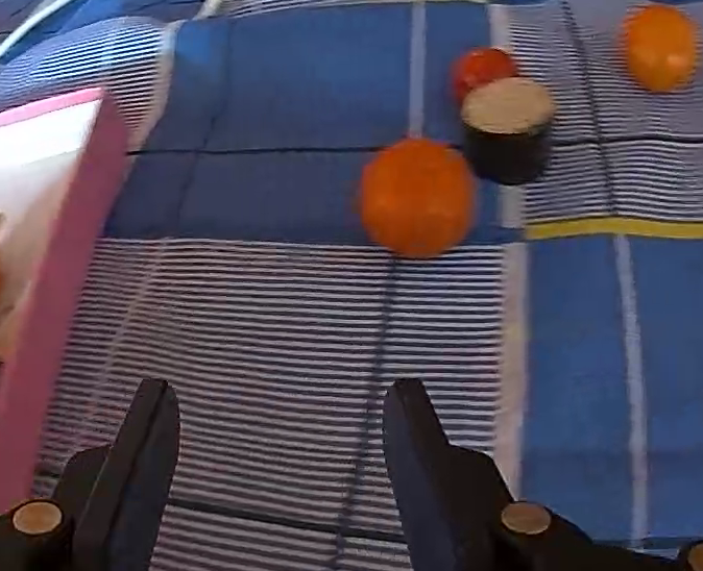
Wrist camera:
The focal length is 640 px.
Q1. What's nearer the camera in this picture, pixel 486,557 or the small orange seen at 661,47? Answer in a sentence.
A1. It's pixel 486,557.

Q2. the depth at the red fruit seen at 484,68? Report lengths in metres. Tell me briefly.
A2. Maybe 0.239 m.

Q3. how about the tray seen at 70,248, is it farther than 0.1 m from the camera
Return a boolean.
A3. true

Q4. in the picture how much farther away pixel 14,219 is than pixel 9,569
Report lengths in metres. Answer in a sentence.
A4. Pixel 14,219 sits 0.200 m further back.

